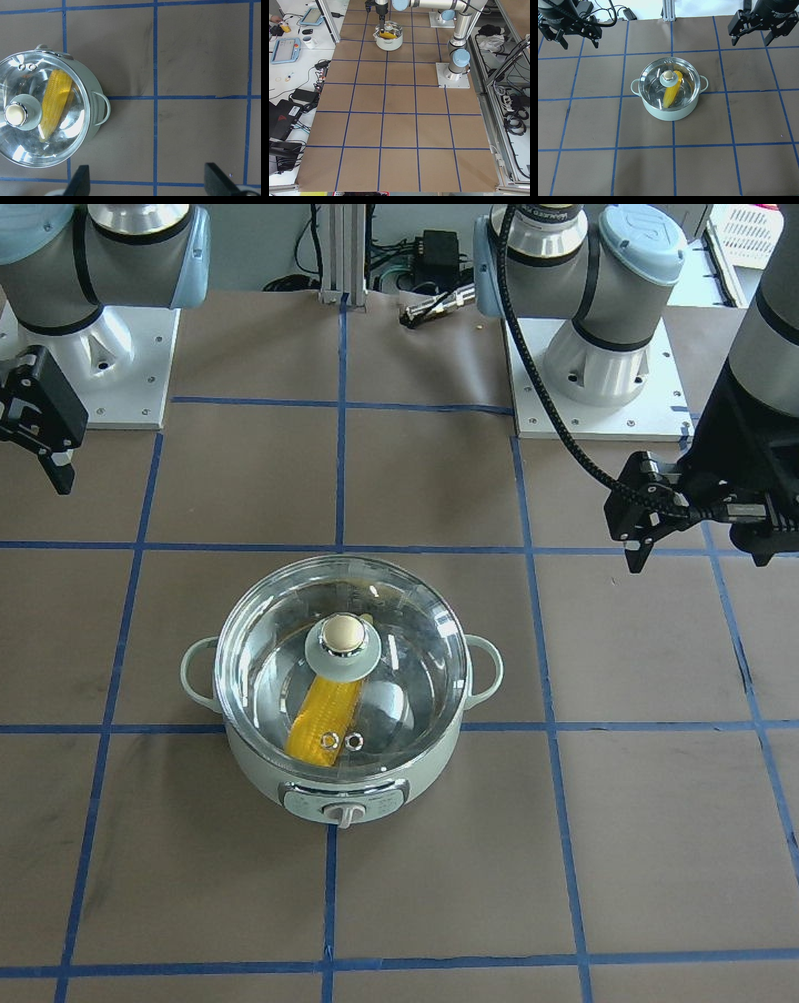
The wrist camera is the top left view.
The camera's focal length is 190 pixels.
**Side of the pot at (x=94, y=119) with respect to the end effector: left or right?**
Left for the pot at (x=94, y=119).

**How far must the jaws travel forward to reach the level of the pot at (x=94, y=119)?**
Roughly 24.1 centimeters.

